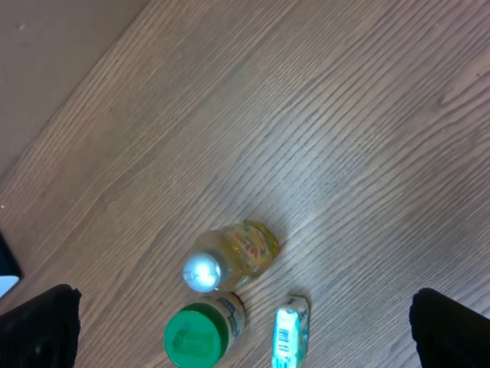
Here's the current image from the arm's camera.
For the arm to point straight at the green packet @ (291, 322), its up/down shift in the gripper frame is 0.204 metres down.
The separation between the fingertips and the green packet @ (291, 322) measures 0.276 metres.
